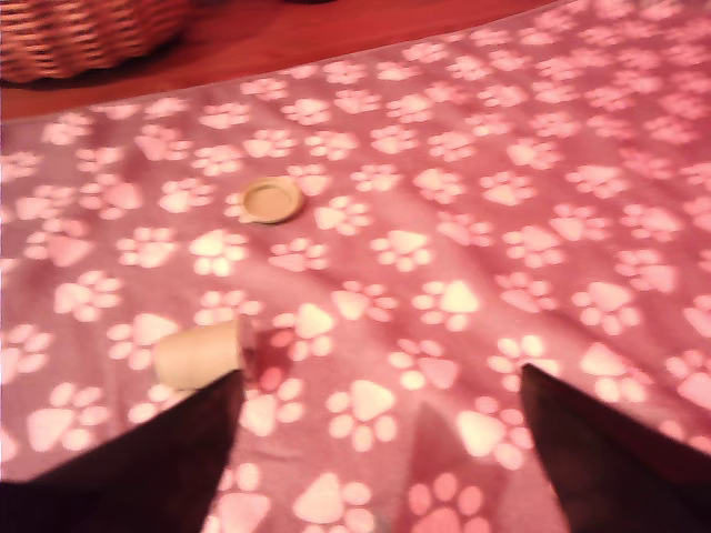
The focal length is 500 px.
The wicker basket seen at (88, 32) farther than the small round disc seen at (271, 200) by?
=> 5.4 cm.
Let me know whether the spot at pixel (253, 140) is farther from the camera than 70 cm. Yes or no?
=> No.
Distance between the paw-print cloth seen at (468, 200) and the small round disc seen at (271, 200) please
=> 12.5 cm.
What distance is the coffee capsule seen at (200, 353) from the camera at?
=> 21.5 cm.
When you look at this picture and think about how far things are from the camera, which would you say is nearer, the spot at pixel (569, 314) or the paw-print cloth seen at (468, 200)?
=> The spot at pixel (569, 314).
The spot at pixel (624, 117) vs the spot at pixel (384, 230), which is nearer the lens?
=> The spot at pixel (384, 230).
